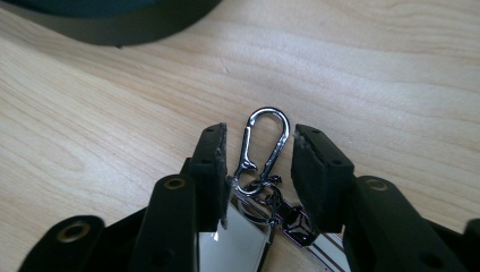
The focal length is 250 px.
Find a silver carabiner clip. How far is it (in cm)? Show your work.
Position in the image: (247, 164)
Edge pixels: (239, 192), (277, 109)
Span in the image = √((277 - 239)² + (192 - 109)²) = 91 px
Real span ≈ 4.7 cm
Distance = focal length · real span / span in the image = 250 · 4.7 / 91 = 12.9 cm
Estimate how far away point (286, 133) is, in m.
0.127
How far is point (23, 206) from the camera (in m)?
0.131
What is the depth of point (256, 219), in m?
0.115
